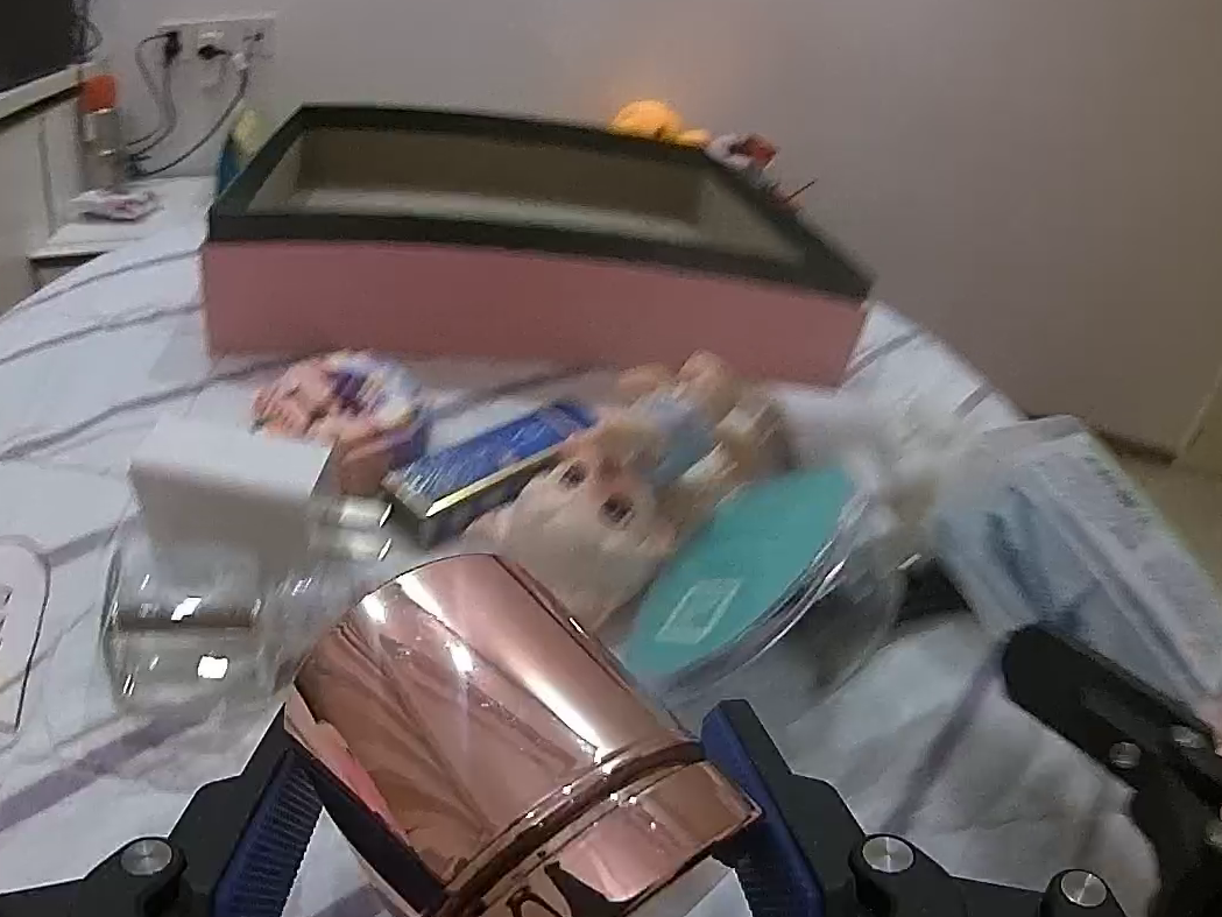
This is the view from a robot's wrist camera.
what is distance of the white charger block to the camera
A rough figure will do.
16 cm

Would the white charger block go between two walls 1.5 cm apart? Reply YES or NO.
NO

